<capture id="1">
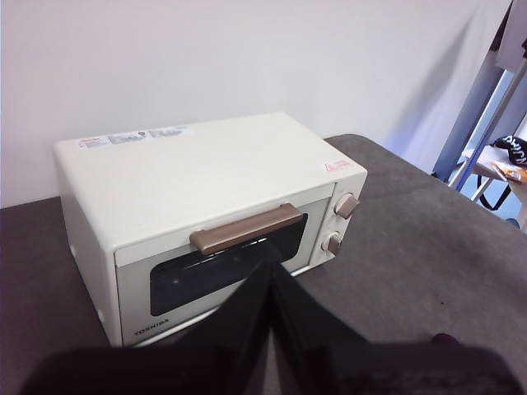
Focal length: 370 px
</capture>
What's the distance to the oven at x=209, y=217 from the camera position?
Roughly 39.0cm.
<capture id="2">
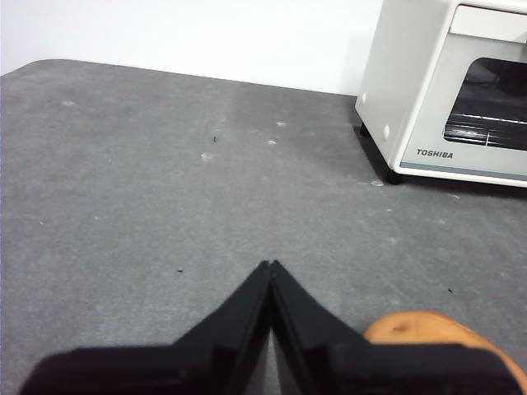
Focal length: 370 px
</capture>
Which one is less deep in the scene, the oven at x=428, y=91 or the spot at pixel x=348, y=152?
The oven at x=428, y=91.
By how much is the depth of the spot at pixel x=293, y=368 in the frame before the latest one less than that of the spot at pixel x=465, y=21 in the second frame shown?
24.8cm.
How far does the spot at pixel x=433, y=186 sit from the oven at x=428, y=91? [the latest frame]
Roughly 13.4cm.
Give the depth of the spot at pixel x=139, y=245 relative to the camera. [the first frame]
Roughly 35.3cm.
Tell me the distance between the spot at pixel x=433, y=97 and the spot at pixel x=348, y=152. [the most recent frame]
Roughly 15.3cm.
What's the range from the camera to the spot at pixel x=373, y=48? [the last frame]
Roughly 52.3cm.
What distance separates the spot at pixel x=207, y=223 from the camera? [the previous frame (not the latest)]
Roughly 38.9cm.
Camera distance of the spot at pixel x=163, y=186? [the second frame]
Roughly 38.1cm.
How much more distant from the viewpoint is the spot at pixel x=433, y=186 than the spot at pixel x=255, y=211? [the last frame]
Roughly 9.3cm.
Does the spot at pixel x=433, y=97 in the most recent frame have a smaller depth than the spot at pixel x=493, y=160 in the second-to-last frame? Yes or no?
Yes.
